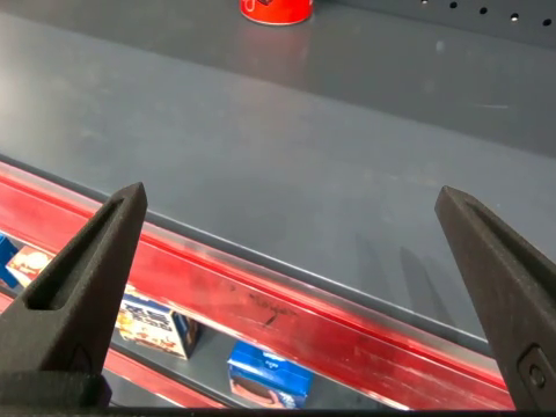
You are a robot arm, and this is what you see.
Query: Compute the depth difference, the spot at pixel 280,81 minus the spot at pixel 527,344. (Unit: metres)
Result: 0.173 meters
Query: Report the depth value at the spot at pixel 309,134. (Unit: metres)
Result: 0.221 meters
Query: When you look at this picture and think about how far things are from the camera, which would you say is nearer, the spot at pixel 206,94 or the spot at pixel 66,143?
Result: the spot at pixel 66,143
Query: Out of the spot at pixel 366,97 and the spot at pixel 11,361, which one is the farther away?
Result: the spot at pixel 366,97
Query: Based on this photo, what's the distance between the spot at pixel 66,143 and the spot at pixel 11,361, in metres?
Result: 0.176 meters
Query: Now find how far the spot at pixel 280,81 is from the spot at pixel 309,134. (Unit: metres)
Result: 0.056 meters
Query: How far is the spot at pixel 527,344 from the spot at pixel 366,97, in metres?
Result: 0.193 meters
